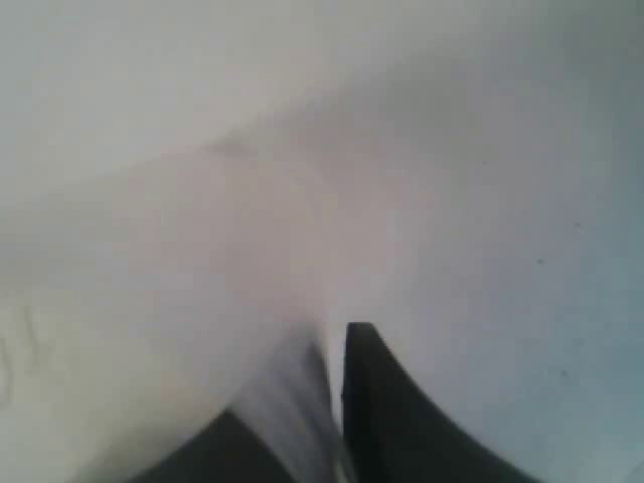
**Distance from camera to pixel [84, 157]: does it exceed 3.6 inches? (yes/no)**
yes

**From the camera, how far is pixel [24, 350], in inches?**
~9 inches

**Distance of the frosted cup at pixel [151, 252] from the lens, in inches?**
~9 inches

